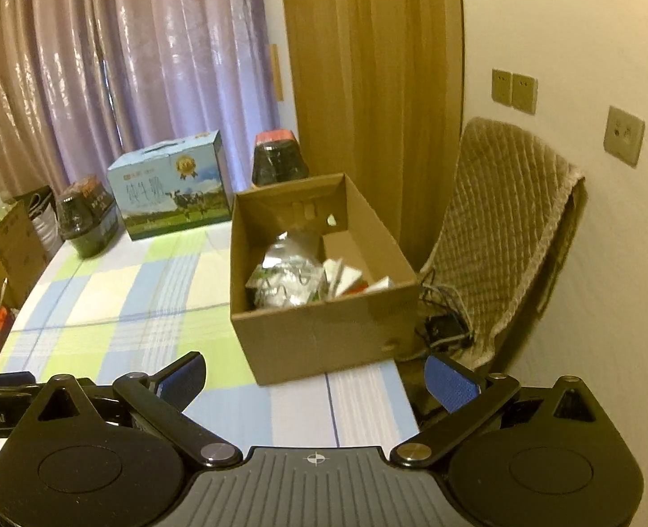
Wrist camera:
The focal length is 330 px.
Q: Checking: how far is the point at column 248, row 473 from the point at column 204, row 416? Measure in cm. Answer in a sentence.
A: Measured in 3D, the distance from the point at column 248, row 473 to the point at column 204, row 416 is 39.8 centimetres.
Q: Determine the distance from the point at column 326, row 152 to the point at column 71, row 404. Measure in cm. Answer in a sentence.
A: The distance separating the point at column 326, row 152 and the point at column 71, row 404 is roughly 91.9 centimetres.
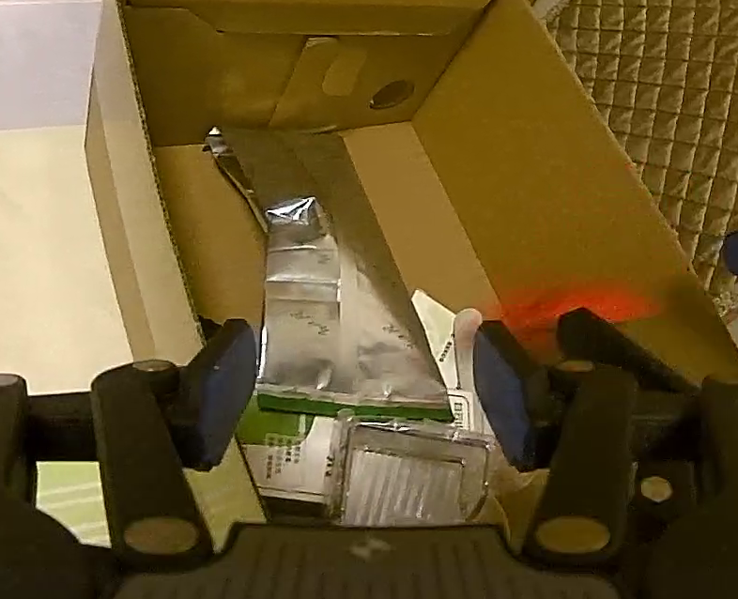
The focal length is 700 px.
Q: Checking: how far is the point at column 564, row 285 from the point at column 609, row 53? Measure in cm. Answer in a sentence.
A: Measured in 3D, the distance from the point at column 564, row 285 to the point at column 609, row 53 is 48.3 centimetres.
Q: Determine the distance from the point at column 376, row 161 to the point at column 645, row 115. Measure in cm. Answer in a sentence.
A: The distance separating the point at column 376, row 161 and the point at column 645, row 115 is roughly 42.9 centimetres.
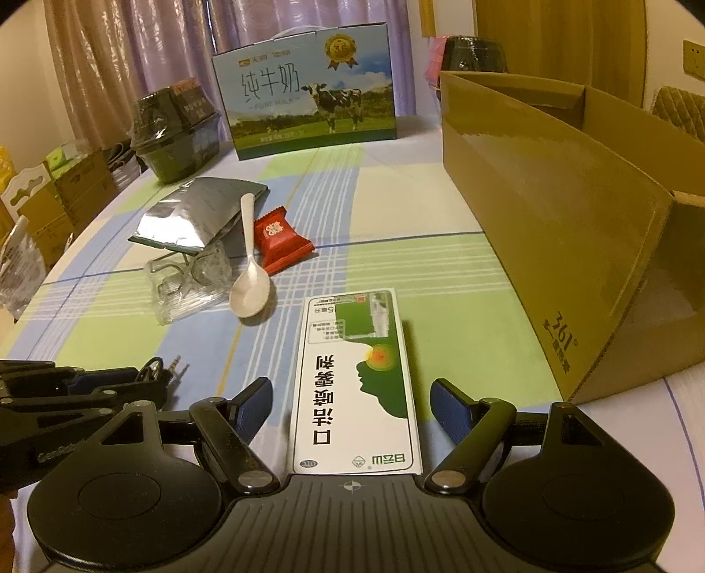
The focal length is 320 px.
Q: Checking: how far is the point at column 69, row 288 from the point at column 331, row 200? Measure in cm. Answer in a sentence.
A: Measured in 3D, the distance from the point at column 69, row 288 to the point at column 331, row 200 is 37.2 centimetres.
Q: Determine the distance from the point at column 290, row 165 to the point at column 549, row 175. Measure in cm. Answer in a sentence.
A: The distance separating the point at column 290, row 165 and the point at column 549, row 175 is roughly 40.0 centimetres.
